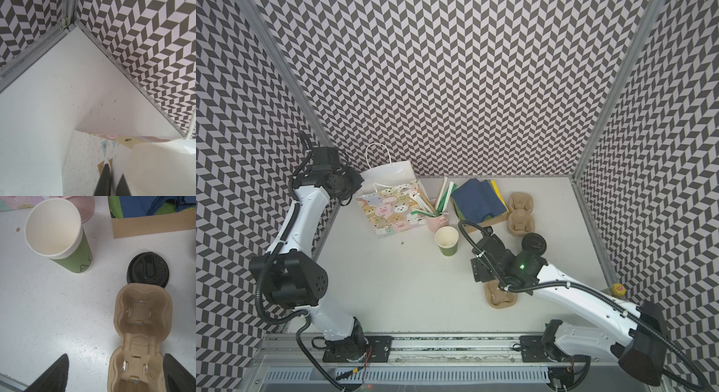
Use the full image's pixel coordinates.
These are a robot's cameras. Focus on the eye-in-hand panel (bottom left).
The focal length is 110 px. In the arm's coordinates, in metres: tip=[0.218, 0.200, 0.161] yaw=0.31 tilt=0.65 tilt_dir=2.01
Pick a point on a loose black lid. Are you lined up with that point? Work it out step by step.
Loose black lid: pixel (147, 270)
Going straight down, the gripper lands at: (115, 334)
Error right in the picture ≈ 0.067 m
Error up in the picture ≈ 0.123 m
Picture right, in the arm's axes = (cos(yaw), sin(yaw)) = (cos(0.31), sin(0.31)) = (0.952, 0.305)
Picture up, in the arm's axes = (-sin(yaw), cos(yaw)) = (-0.305, 0.952)
Move = error right × picture right + error up × picture up = 0.067 × (0.952, 0.305) + 0.123 × (-0.305, 0.952) = (0.026, 0.138) m
Target = tip + move = (0.218, 0.200) + (0.026, 0.138) = (0.244, 0.338) m
Distance to move = √(0.026² + 0.138²) = 0.140 m
Lined up (within 0.02 m)? 0.140 ≥ 0.02, so no
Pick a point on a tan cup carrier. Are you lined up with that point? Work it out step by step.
Tan cup carrier: pixel (142, 318)
Going straight down, the gripper lands at: (115, 334)
Error right in the picture ≈ 0.058 m
Error up in the picture ≈ 0.034 m
Picture right, in the arm's axes = (cos(yaw), sin(yaw)) = (cos(0.31), sin(0.31)) = (0.952, 0.305)
Picture up, in the arm's axes = (-sin(yaw), cos(yaw)) = (-0.305, 0.952)
Move = error right × picture right + error up × picture up = 0.058 × (0.952, 0.305) + 0.034 × (-0.305, 0.952) = (0.045, 0.050) m
Target = tip + move = (0.218, 0.200) + (0.045, 0.050) = (0.263, 0.250) m
Distance to move = √(0.045² + 0.050²) = 0.067 m
Lined up (within 0.02 m)? 0.067 ≥ 0.02, so no
